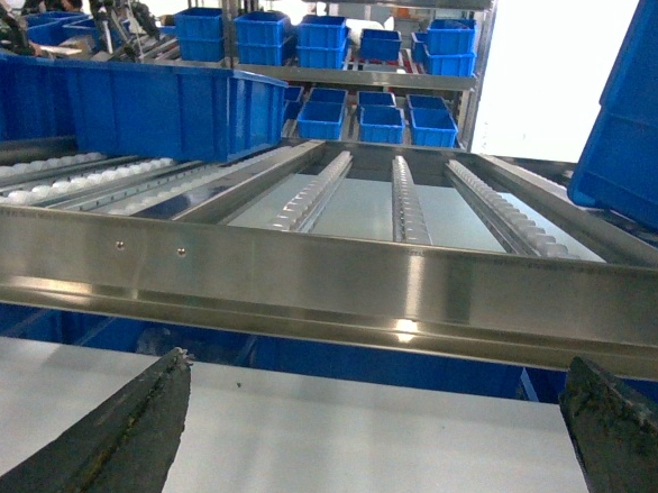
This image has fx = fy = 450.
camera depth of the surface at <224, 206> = 0.53 m
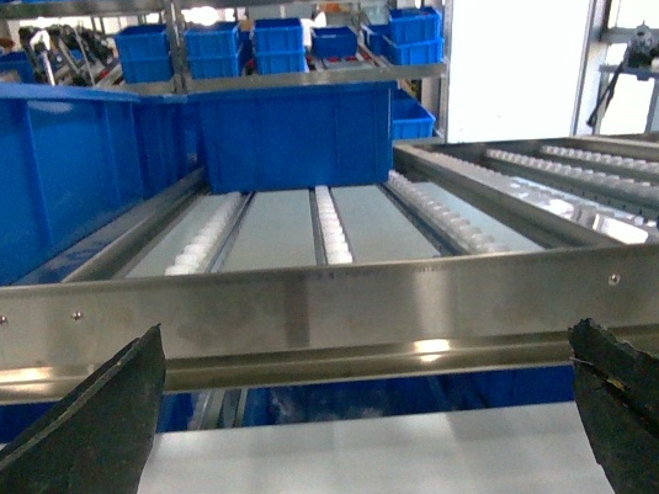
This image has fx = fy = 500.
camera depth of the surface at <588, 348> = 0.09 m
